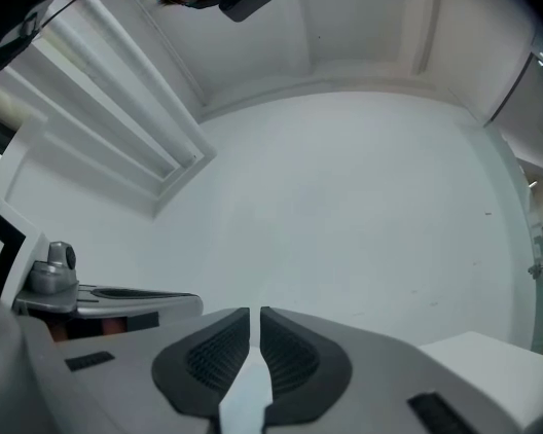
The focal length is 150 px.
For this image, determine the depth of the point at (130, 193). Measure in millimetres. Close to 772 mm.
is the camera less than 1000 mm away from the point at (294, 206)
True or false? True
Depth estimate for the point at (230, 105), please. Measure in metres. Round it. 1.37 m or so.
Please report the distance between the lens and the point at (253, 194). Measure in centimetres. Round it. I'd estimate 84 cm.
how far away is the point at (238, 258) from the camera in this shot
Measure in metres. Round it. Somewhere near 0.74 m.
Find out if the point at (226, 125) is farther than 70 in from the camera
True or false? False
